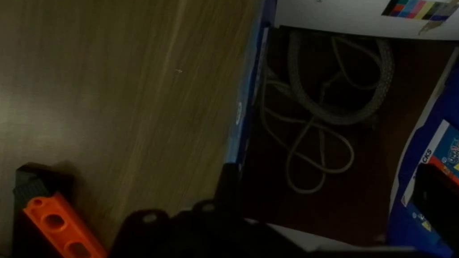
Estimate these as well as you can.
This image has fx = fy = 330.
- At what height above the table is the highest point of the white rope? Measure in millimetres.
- Its top is 36 millimeters up.
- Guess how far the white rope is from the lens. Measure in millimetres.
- Looks like 397 millimeters.
